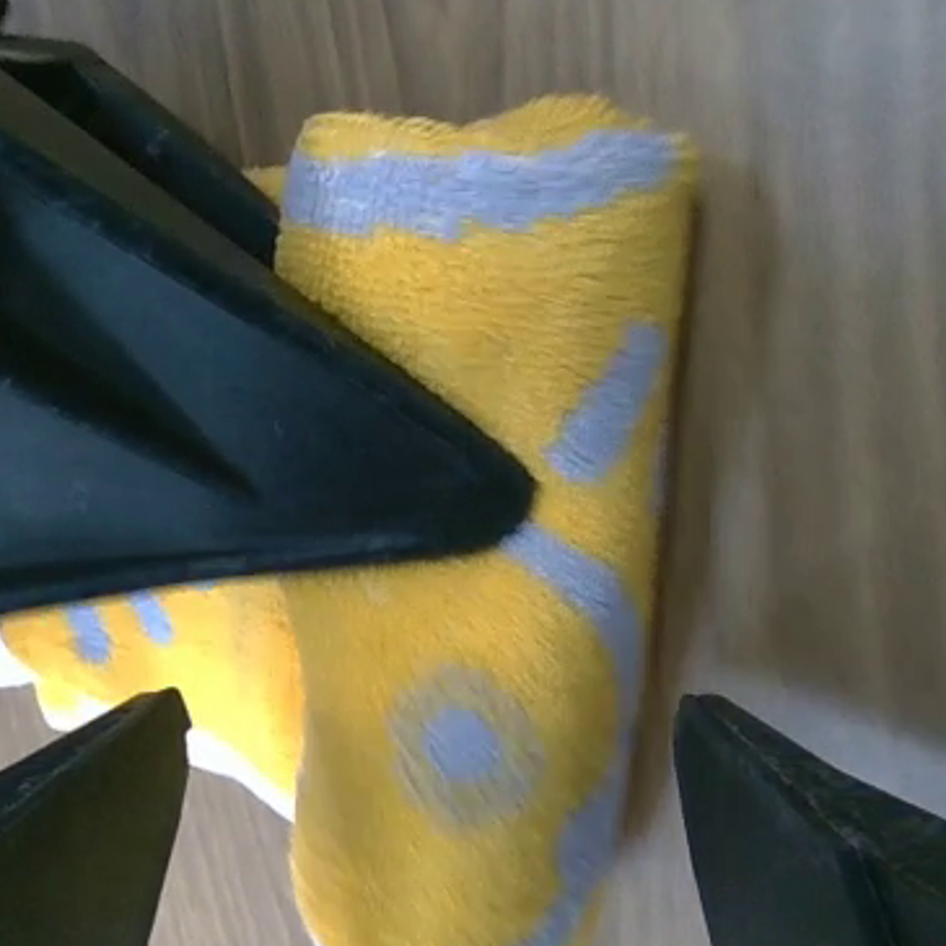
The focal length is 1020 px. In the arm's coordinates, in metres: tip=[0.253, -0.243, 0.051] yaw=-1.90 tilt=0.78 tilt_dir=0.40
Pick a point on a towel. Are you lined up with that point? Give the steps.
Towel: pixel (428, 714)
Where the gripper would land if lowered vertically: (429, 710)
Gap right in the picture: about 0.004 m
Gap up in the picture: about 0.003 m
Picture right, in the arm's axes = (cos(yaw), sin(yaw)) = (cos(-1.90), sin(-1.90)) = (-0.323, -0.946)
Picture up, in the arm's axes = (-sin(yaw), cos(yaw)) = (0.946, -0.323)
Move = gap right * picture right + gap up * picture up = 0.004 * (-0.323, -0.946) + 0.003 * (0.946, -0.323) = (0.002, -0.005) m
Goal = tip + move = (0.253, -0.243) + (0.002, -0.005) = (0.255, -0.248) m
Distance to move = sqrt(0.002^2 + (-0.005)^2) = 0.005 m
Lined up (within 0.02 m)? 0.005 < 0.02, so yes
